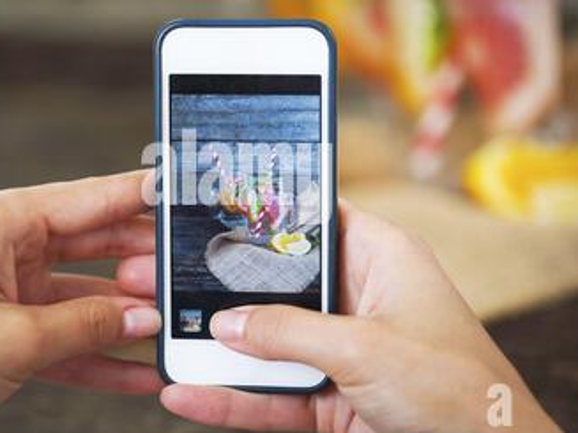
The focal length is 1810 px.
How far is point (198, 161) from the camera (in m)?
0.618
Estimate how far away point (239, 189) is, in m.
0.616
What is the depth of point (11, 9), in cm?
77.4
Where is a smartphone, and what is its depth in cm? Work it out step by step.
Location: (243, 189)
Edge pixels: (232, 384), (253, 23)
Size in pixels = √((253 − 232)² + (384 − 23)²) = 362 px
Actual size ≈ 12.3 cm
Depth = focal length × actual size ÷ size in pixels = 1810 × 12.3 ÷ 362 = 61.5 cm
